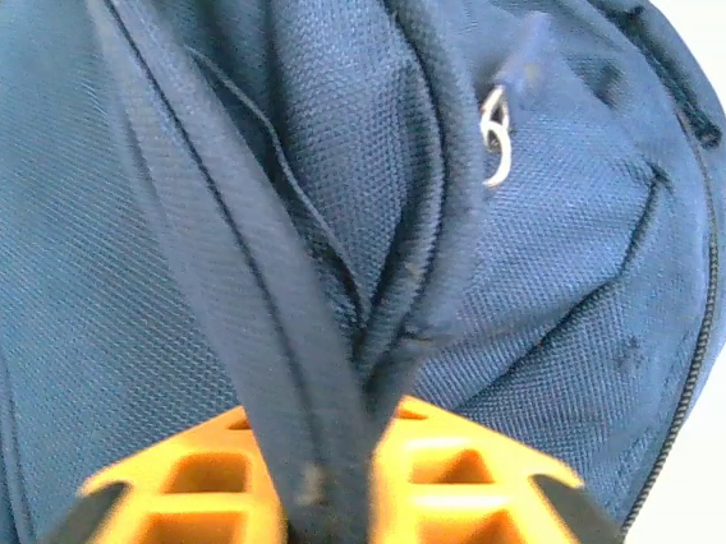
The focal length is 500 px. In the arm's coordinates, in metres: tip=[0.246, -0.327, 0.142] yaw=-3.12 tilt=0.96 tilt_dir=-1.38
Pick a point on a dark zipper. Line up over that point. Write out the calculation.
Dark zipper: pixel (704, 332)
Where the gripper would land: (322, 415)
Gap right in the image ~ 0.100 m
Gap up in the image ~ 0.029 m
Image right, in the arm's axes = (cos(yaw), sin(yaw)) = (cos(-3.12), sin(-3.12)) = (-1.000, -0.022)
Image up, in the arm's axes = (-sin(yaw), cos(yaw)) = (0.022, -1.000)
Move = gap right * image right + gap up * image up = 0.100 * (-1.000, -0.022) + 0.029 * (0.022, -1.000) = (-0.099, -0.031) m
Goal = tip + move = (0.246, -0.327) + (-0.099, -0.031) = (0.147, -0.358) m
Length of the move = sqrt((-0.099)**2 + (-0.031)**2) = 0.104 m
Lined up before moving (within 0.02 m)? 0.104 >= 0.02, so no
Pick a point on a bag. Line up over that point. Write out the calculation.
Bag: pixel (311, 176)
Where the gripper would land: (322, 415)
Gap right in the image ~ 0.007 m (measured parallel to the ground, though from here the point appears left of the landing spot)
Gap up in the image ~ 0.029 m
Image right, in the arm's axes = (cos(yaw), sin(yaw)) = (cos(-3.12), sin(-3.12)) = (-1.000, -0.022)
Image up, in the arm's axes = (-sin(yaw), cos(yaw)) = (0.022, -1.000)
Move = gap right * image right + gap up * image up = 0.007 * (-1.000, -0.022) + 0.029 * (0.022, -1.000) = (-0.006, -0.029) m
Goal = tip + move = (0.246, -0.327) + (-0.006, -0.029) = (0.240, -0.356) m
Length of the move = sqrt((-0.006)**2 + (-0.029)**2) = 0.030 m
Lined up before moving (within 0.02 m)? 0.030 >= 0.02, so no
